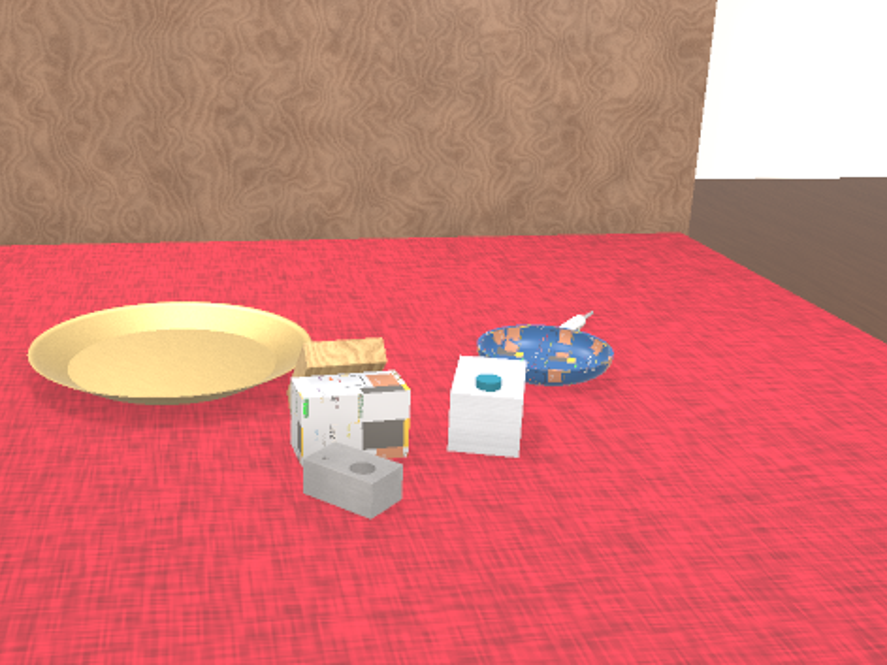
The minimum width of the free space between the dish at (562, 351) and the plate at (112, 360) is 0.17 meters.
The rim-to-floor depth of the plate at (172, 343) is 0.02 meters.
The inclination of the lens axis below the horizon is 19 deg.
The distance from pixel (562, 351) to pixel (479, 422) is 0.27 meters.
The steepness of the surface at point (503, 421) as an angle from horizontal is 90 deg.
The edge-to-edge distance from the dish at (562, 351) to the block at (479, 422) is 0.06 meters.
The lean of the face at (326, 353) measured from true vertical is 45 deg.
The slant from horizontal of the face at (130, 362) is 0 deg.
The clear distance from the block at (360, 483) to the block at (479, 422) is 0.10 meters.
